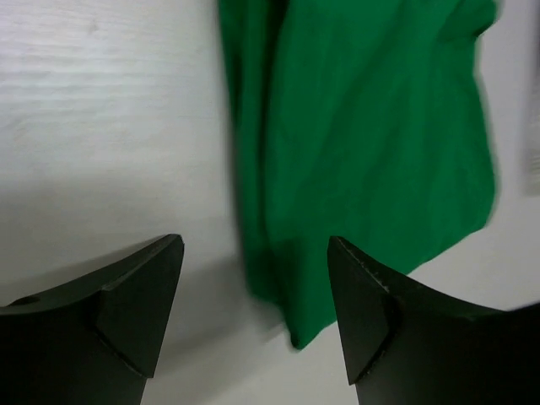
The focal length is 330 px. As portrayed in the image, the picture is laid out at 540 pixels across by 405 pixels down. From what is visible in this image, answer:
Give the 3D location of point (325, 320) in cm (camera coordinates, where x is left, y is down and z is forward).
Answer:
(-3.5, 6.5, 18.8)

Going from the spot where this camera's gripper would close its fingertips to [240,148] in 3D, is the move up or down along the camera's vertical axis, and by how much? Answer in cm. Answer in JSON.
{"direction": "up", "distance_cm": 4.4}

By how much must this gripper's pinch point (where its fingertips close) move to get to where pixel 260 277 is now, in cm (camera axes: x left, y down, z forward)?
(-0.4, 2.2, 2.8)

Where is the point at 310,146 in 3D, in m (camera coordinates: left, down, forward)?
(-0.025, -0.032, 0.177)

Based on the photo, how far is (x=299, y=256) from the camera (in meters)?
0.18

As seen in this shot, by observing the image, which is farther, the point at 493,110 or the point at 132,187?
the point at 493,110

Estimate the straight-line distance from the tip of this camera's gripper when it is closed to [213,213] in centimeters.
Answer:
2.8

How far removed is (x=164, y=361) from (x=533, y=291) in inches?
22.95

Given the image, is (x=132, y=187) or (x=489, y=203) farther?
(x=489, y=203)

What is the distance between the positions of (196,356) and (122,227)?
0.253 ft

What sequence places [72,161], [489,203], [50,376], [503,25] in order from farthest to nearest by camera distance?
[503,25]
[489,203]
[72,161]
[50,376]

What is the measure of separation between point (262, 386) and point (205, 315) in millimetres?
66

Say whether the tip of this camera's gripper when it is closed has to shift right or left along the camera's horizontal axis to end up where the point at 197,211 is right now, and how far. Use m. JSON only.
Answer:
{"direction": "left", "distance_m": 0.026}

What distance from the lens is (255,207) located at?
169 millimetres

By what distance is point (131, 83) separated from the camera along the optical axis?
13.5 cm

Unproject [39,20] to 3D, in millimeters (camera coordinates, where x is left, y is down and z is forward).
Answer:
(79, -65, 115)

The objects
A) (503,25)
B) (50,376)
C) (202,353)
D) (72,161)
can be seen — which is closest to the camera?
(50,376)

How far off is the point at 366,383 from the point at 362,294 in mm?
25

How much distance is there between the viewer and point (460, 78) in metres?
0.26

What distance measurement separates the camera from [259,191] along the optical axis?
0.551ft

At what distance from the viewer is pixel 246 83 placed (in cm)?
15.4

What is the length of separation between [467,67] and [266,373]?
27.2 centimetres

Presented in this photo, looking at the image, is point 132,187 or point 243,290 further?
point 243,290

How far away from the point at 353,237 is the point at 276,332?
73 millimetres

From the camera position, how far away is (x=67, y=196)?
12.6 cm

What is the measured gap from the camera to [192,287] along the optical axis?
162mm

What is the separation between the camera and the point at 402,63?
0.671 ft
